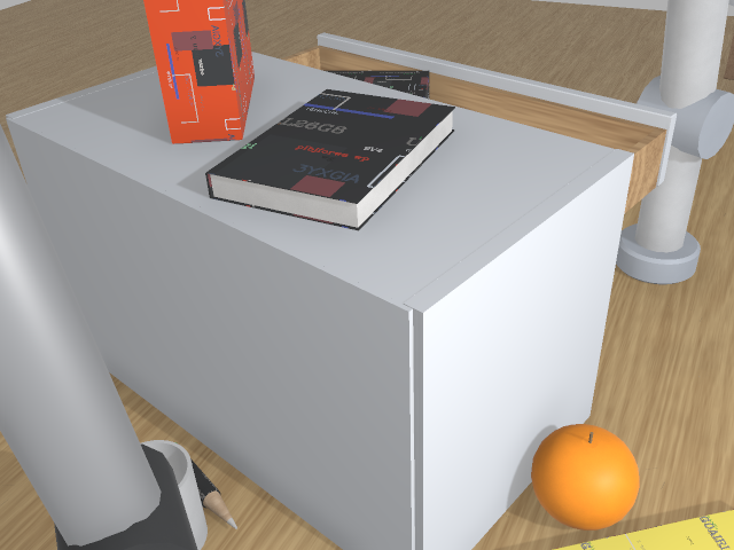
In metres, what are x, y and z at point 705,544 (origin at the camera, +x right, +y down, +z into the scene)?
(0.254, 0.202, 0.567)

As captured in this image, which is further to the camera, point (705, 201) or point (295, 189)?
point (705, 201)

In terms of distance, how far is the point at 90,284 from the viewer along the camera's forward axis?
0.728m

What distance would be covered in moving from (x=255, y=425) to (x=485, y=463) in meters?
0.188

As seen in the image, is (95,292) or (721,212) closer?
(95,292)

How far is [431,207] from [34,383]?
0.272 m

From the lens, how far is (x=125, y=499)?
1.392 ft

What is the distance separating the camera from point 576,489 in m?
0.575

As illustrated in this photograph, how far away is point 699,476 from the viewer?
0.657 m

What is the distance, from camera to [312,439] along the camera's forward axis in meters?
0.561

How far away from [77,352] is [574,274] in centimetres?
35.5

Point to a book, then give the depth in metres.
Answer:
(333,157), 0.539 metres

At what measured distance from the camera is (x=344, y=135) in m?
0.570

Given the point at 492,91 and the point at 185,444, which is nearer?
the point at 185,444

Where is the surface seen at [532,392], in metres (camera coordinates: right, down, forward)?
(0.128, 0.091, 0.585)

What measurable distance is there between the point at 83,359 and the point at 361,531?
0.930 ft

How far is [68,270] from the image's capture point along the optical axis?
751 millimetres

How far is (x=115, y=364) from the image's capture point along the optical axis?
781mm
